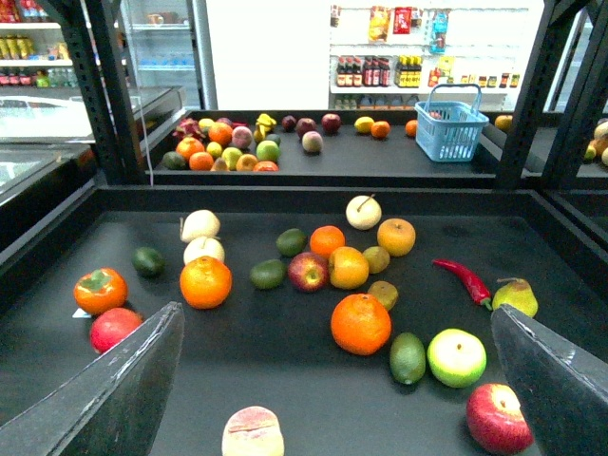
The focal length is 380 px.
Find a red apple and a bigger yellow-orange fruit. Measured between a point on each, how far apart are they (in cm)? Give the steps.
Red apple: pixel (306, 272), depth ~ 73.0 cm
Bigger yellow-orange fruit: pixel (349, 269), depth ~ 73.3 cm
Difference in the image plane ~ 8.3 cm
Depth difference = 73.3 - 73.0 = 0.3 cm
Total distance = sqrt(difference in the image plane**2 + depth difference**2) = sqrt(8.3**2 + 0.3**2) = 8.3 cm
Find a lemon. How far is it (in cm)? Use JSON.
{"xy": [364, 124], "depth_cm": 168.2}
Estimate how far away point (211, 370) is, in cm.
60.0
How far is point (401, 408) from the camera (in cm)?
54.0
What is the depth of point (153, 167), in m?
1.345
